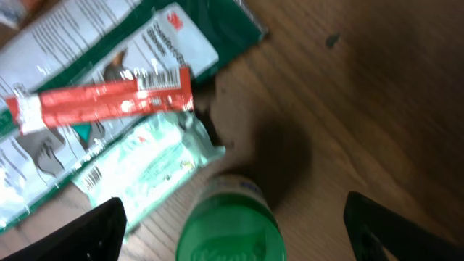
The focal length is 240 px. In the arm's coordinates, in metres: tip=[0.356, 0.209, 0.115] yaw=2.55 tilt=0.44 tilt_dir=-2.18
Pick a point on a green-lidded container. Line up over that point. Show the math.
Green-lidded container: pixel (230, 232)
Spot straight below the gripper: (229, 168)
Error right in the image ≈ 0.001 m
Error up in the image ≈ -0.025 m
Image right, in the arm's axes = (cos(yaw), sin(yaw)) = (cos(2.55), sin(2.55)) = (-0.830, 0.558)
Image up, in the arm's axes = (-sin(yaw), cos(yaw)) = (-0.558, -0.830)
Move = error right × image right + error up × image up = 0.001 × (-0.830, 0.558) + (-0.025) × (-0.558, -0.830) = (0.013, 0.021) m
Target = tip + move = (0.356, 0.209) + (0.013, 0.021) = (0.369, 0.230) m
Length of the move = √(0.013² + 0.021²) = 0.025 m
Lined up already (within 0.02 m)? 0.025 ≥ 0.02, so no
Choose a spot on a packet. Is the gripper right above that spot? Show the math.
Packet: pixel (142, 169)
Spot straight below the gripper: (229, 168)
Error right in the image ≈ -0.072 m
Error up in the image ≈ 0.003 m
Image right, in the arm's axes = (cos(yaw), sin(yaw)) = (cos(2.55), sin(2.55)) = (-0.830, 0.558)
Image up, in the arm's axes = (-sin(yaw), cos(yaw)) = (-0.558, -0.830)
Move = error right × image right + error up × image up = -0.072 × (-0.830, 0.558) + 0.003 × (-0.558, -0.830) = (0.058, -0.043) m
Target = tip + move = (0.356, 0.209) + (0.058, -0.043) = (0.414, 0.166) m
Length of the move = √(0.058² + (-0.043)²) = 0.072 m
Lined up (within 0.02 m)? 0.072 ≥ 0.02, so no
